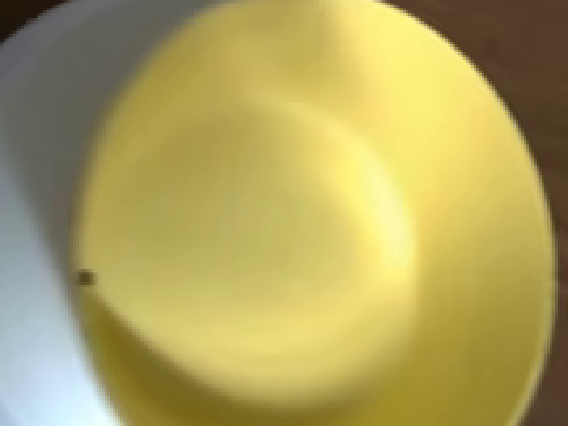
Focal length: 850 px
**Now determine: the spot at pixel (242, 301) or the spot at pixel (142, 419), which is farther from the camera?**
The spot at pixel (242, 301).

